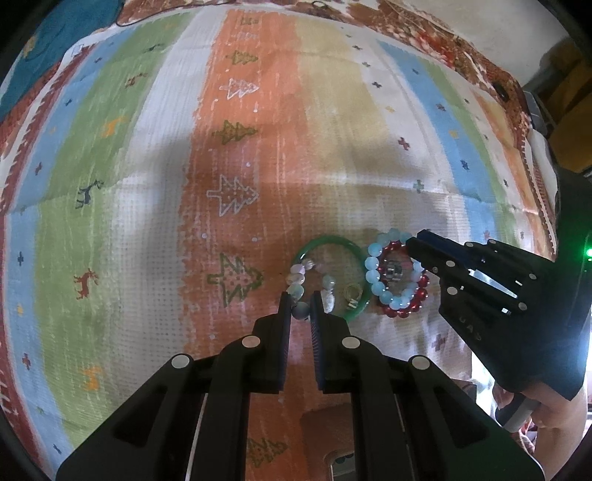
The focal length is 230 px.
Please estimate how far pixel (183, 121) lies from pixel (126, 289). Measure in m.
They're about 0.159 m apart.
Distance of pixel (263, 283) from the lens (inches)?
Roughly 6.6 in.
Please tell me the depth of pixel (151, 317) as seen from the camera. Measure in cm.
Depth: 13.5 cm.
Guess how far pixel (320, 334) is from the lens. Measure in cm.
The camera is 8.5 cm from pixel (320, 334).
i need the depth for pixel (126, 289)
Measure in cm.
The camera is 13.4 cm from pixel (126, 289).
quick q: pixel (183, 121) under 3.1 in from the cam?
No.
